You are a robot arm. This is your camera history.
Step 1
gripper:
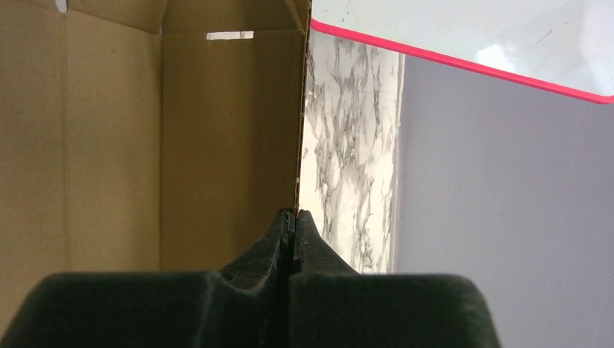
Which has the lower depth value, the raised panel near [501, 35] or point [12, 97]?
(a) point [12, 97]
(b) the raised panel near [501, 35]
a
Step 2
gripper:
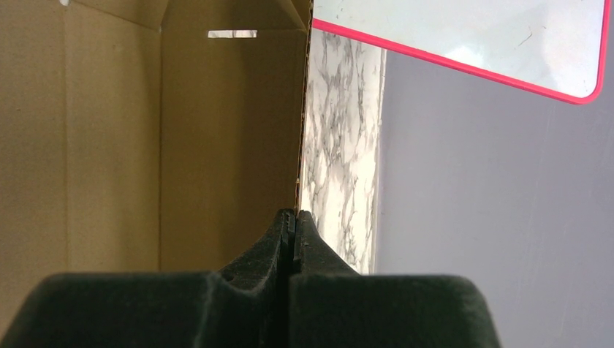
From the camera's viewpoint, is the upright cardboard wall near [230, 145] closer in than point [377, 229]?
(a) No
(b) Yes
b
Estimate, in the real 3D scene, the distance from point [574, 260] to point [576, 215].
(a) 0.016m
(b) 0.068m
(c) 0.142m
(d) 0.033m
b
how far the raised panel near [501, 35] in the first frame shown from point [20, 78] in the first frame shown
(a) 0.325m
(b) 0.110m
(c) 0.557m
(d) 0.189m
a
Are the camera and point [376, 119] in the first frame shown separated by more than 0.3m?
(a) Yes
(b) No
a
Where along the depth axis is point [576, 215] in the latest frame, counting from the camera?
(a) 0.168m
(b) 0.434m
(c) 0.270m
b
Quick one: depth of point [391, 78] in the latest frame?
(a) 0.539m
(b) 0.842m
a
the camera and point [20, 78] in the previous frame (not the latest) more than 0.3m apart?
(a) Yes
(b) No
b
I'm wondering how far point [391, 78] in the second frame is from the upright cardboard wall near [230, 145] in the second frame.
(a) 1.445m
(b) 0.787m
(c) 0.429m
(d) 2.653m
c
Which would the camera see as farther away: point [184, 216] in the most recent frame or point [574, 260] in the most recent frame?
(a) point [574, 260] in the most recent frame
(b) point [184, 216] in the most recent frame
a
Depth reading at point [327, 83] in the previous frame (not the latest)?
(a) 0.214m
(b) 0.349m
b
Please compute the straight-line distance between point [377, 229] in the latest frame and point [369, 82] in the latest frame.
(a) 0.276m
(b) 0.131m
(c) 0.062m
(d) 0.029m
a
